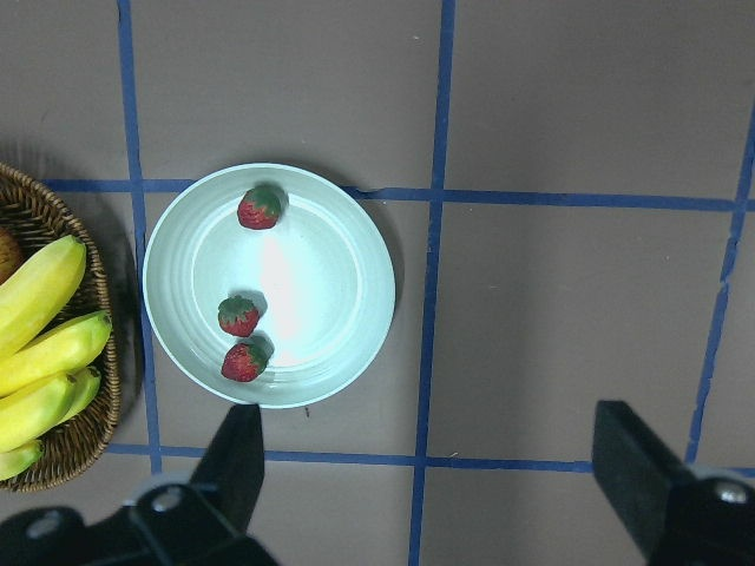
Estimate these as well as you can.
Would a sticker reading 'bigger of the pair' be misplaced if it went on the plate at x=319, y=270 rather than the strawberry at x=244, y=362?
no
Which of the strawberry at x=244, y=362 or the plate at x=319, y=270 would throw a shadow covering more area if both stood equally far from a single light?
the plate
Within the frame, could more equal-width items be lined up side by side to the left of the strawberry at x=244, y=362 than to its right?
no
